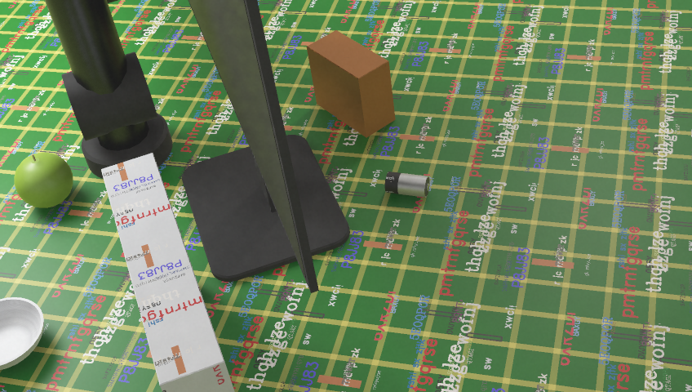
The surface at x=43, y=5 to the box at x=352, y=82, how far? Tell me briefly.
Estimated: 0.677 m.

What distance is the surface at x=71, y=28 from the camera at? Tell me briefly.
Depth: 1.147 m.

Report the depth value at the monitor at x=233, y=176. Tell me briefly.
Looks like 1.249 m.

